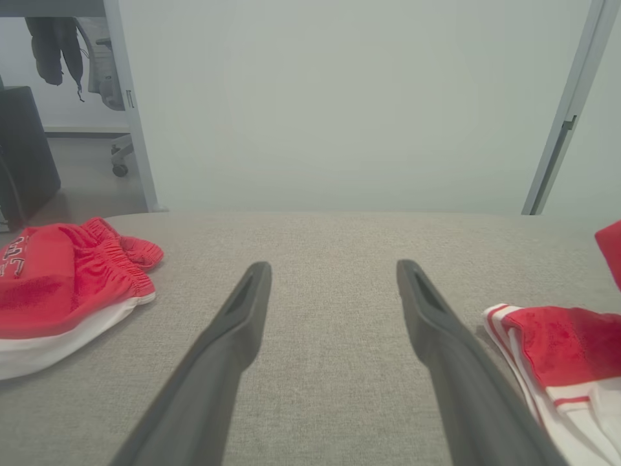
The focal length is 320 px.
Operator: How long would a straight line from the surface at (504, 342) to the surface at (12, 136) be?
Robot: About 1.744 metres
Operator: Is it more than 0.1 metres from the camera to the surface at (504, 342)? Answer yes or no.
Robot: Yes
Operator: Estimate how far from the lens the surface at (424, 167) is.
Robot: About 0.781 metres
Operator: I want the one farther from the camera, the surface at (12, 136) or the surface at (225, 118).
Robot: The surface at (12, 136)
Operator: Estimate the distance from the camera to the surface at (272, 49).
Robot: About 0.674 metres
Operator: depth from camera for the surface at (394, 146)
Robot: About 0.760 metres
